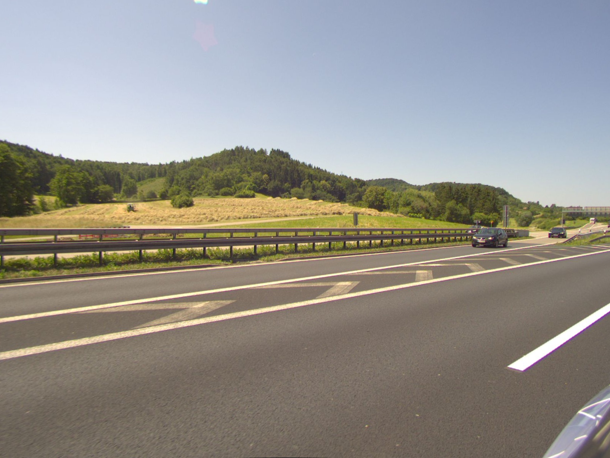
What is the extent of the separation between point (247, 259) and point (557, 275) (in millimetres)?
11069

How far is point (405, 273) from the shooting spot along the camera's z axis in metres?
12.0

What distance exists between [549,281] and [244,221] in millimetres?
40782

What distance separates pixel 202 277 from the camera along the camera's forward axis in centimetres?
1057

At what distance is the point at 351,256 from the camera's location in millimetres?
18041

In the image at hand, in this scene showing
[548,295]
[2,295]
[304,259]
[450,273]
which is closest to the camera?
[2,295]

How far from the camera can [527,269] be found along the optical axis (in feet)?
45.0

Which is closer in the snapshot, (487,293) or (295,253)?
(487,293)

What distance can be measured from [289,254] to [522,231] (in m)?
40.1

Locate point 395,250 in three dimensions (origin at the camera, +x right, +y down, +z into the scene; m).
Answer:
(5.44, 1.23, 23.22)

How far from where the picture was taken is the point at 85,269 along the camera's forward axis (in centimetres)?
1100

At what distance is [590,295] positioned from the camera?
8.49m

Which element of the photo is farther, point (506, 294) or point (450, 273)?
point (450, 273)

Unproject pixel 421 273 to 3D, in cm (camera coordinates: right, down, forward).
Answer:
(366, 134, 1215)

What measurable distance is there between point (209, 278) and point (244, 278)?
1002mm

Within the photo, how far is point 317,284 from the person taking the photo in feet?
31.8

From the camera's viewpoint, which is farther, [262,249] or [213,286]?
[262,249]

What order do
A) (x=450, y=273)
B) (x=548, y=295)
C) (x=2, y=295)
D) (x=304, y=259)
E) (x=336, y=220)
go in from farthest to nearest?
(x=336, y=220) → (x=304, y=259) → (x=450, y=273) → (x=548, y=295) → (x=2, y=295)

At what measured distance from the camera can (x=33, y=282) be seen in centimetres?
926

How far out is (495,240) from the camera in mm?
27695

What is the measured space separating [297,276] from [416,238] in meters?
21.4

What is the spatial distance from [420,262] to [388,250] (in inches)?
261

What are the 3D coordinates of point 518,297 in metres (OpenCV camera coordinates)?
(4.50, 1.38, 8.26)
